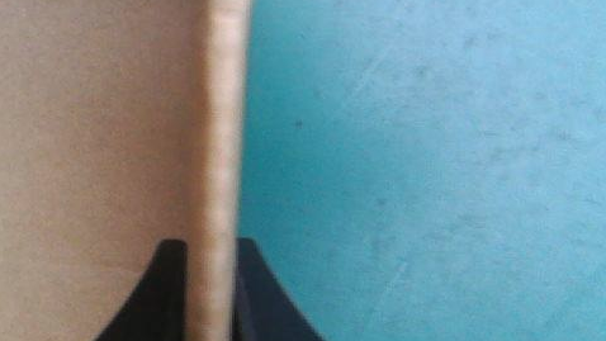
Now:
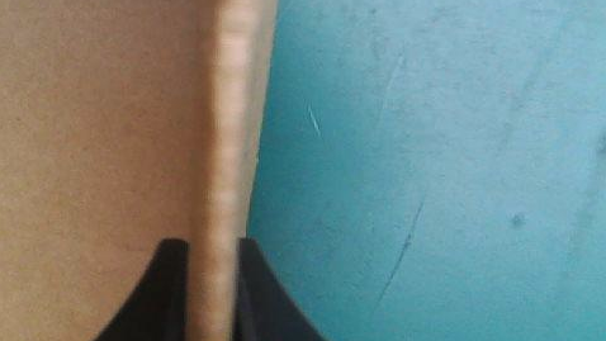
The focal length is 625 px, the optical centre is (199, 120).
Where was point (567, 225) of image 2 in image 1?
out of view
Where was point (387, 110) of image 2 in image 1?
[376, 323]
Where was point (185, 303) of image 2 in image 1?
on the gripper
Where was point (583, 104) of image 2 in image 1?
out of view
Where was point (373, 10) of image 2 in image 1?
[378, 200]
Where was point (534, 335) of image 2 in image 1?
out of view
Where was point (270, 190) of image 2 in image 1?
out of view
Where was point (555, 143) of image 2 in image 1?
out of view
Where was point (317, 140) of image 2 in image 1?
out of view
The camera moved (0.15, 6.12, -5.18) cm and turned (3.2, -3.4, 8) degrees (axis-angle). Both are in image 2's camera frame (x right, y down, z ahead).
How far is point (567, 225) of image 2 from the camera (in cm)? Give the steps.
Match in image 1: out of view, so can't triangulate
Estimated depth ≈ 21.5 cm
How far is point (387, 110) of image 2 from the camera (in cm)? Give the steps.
Match in image 1: (376, 323)
Lens distortion: small
With the camera's turn undone = (376, 323) rotated by (-3.2, 3.4, -8) degrees = (451, 336)
Shift in y = 336 - 110 = 226 px
Pixels from centre = 336 - 120 = 216 px
Depth = (focal length · move down - pixels from centre · move ahead) / shift = (625 · 6.12 - 216 · (-5.18)) / 226 = (3825 - (-1118.88)) / 226 = 4943.88 / 226 = 21.9 cm
